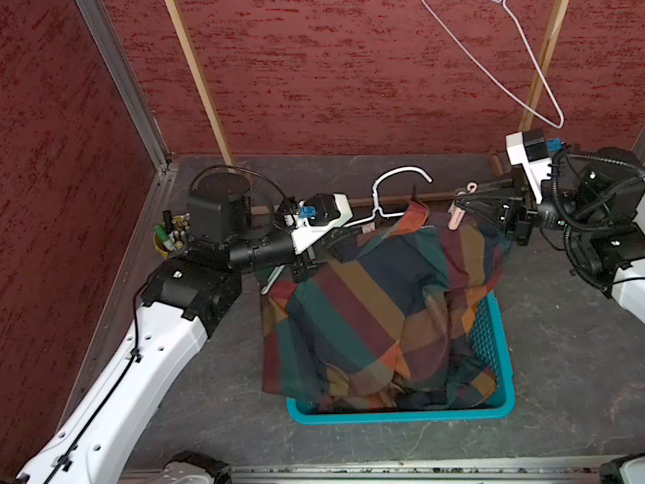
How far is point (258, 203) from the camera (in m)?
0.558
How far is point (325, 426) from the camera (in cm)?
83.5
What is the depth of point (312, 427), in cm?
83.2
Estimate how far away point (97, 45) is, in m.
0.988
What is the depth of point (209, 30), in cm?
99.9
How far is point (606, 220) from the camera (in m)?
0.608
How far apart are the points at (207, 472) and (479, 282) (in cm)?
44.8
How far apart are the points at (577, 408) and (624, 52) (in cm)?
71.2
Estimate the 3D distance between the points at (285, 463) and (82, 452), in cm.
45.9
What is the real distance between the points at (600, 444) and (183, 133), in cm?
109.6
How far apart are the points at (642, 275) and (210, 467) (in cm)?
59.5
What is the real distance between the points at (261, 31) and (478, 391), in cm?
77.6
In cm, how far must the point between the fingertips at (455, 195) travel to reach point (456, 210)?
2.1
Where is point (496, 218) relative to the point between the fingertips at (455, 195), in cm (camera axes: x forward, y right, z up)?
-1.1, 5.3, -3.2
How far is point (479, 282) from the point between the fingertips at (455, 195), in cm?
14.1
